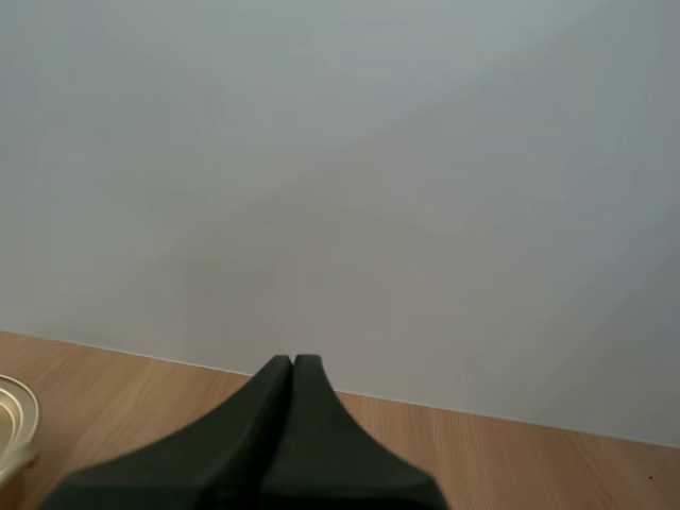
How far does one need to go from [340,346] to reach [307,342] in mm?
39

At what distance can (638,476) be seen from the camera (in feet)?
1.472

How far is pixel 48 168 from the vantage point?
1.400 ft

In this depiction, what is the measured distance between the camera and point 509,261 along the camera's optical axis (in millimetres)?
425

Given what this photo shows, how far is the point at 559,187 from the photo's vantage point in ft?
1.286

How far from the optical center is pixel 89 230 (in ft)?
1.483

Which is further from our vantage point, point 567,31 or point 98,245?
point 98,245

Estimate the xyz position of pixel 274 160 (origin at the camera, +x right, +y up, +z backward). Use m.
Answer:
(-0.067, 0.097, -0.405)

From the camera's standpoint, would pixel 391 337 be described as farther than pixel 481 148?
Yes

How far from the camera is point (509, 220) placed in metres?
0.408

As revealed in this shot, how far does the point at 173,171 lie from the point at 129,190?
57mm

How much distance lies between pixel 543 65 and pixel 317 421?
0.385m

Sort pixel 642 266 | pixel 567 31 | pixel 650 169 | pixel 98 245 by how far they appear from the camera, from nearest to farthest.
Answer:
pixel 567 31, pixel 650 169, pixel 642 266, pixel 98 245

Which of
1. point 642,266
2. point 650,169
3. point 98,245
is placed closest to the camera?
point 650,169

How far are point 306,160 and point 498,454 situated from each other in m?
0.377

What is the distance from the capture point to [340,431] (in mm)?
72

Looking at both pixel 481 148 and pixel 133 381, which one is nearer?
pixel 481 148

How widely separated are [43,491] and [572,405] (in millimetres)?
545

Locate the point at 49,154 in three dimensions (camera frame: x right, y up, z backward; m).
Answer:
(-0.303, 0.108, -0.421)

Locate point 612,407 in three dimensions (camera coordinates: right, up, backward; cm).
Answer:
(32.1, -17.6, -48.4)

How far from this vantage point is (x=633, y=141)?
1.217 ft

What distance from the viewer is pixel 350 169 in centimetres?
40.2

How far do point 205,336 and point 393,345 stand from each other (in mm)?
225
